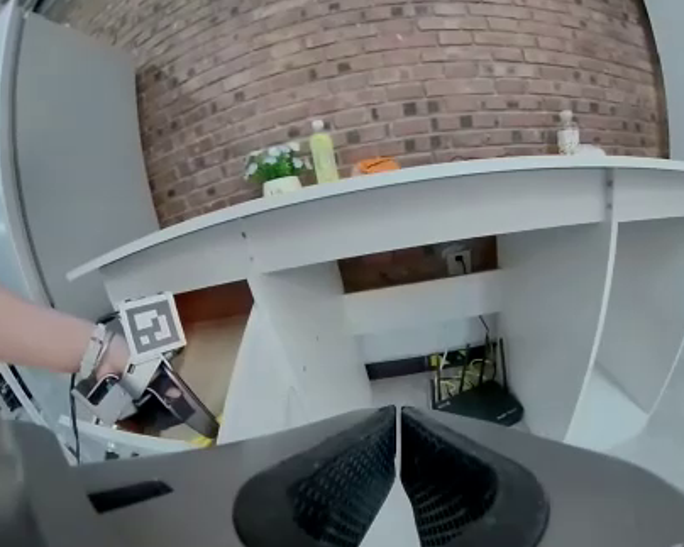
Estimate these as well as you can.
[INFO] the surface at 248,393 depth from viewpoint: 294 millimeters
[INFO] the surface at 427,119 camera range: 719 millimeters
[INFO] the surface at 593,180 compared to the surface at 579,436, nearer: the surface at 593,180
[INFO] the surface at 251,285 depth (from camera): 352 millimeters
[INFO] the surface at 576,392 camera range: 341 millimeters
[INFO] the surface at 539,80 camera distance: 590 millimeters
